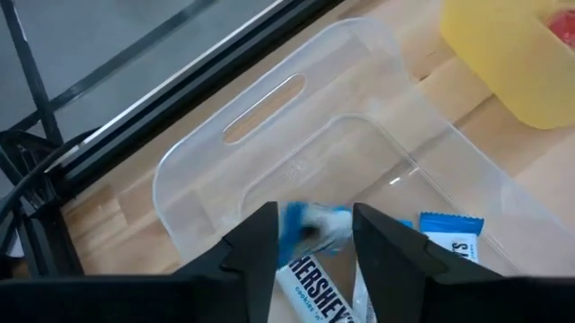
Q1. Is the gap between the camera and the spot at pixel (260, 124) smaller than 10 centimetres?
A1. nope

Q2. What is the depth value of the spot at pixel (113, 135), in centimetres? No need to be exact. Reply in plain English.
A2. The camera is 23 centimetres from the spot at pixel (113, 135).

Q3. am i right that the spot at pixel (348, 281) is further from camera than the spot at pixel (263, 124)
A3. nope

